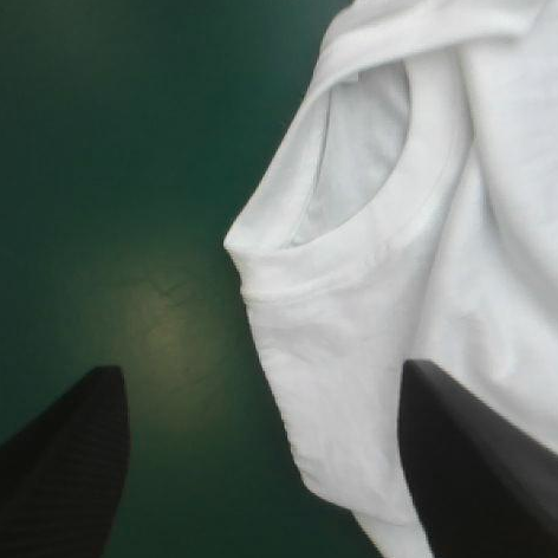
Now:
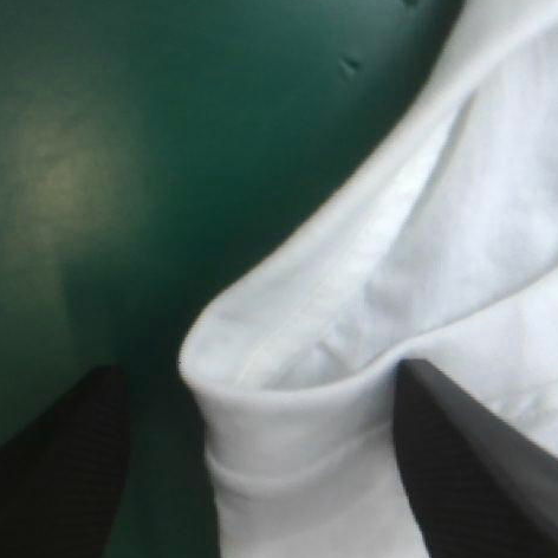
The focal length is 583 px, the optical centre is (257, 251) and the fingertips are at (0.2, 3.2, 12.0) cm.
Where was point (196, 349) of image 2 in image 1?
[231, 237]
